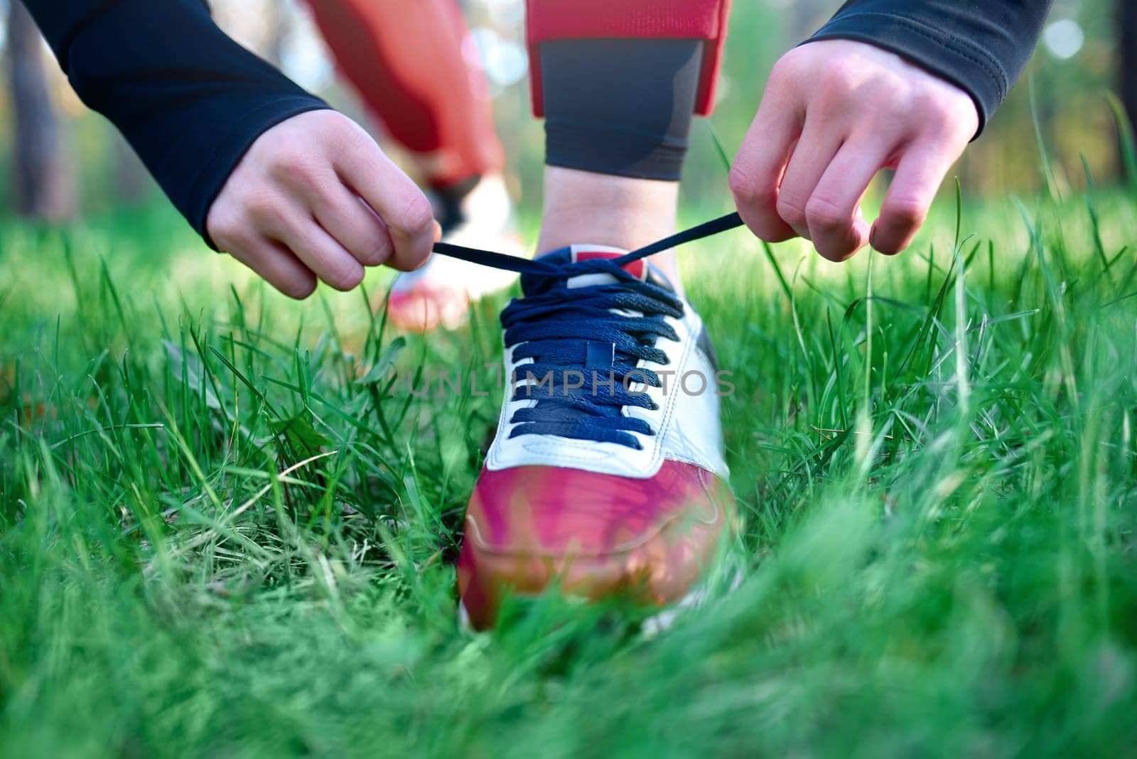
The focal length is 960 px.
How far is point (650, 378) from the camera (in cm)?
40.9
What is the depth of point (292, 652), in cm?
29.1
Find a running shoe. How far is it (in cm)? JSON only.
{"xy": [602, 447], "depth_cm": 36.9}
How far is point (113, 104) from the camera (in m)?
0.392
